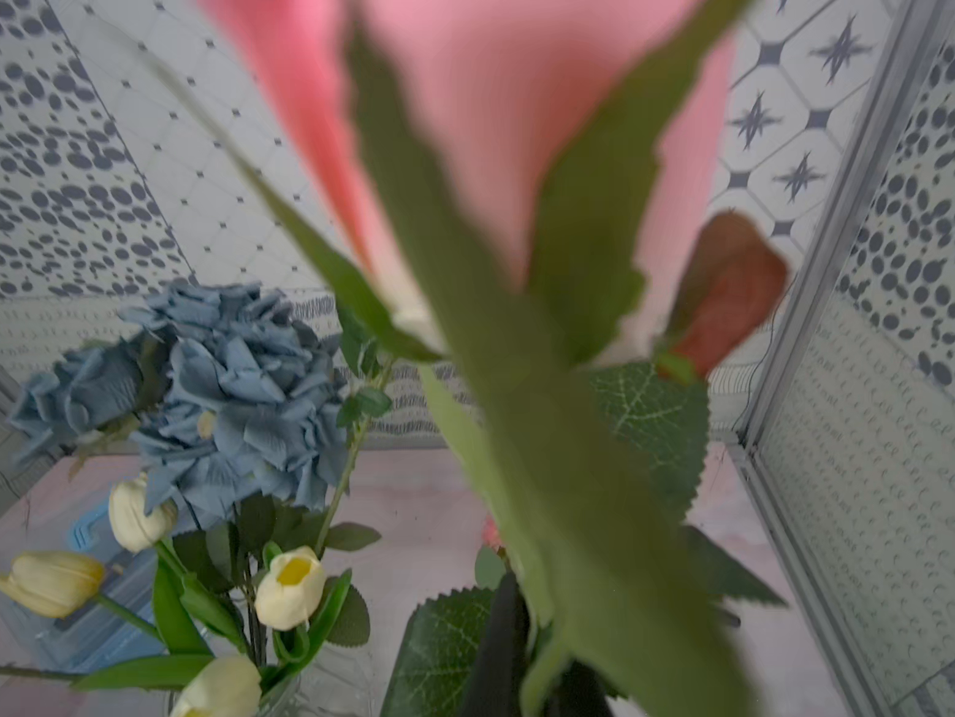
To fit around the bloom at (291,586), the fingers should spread 3 cm.
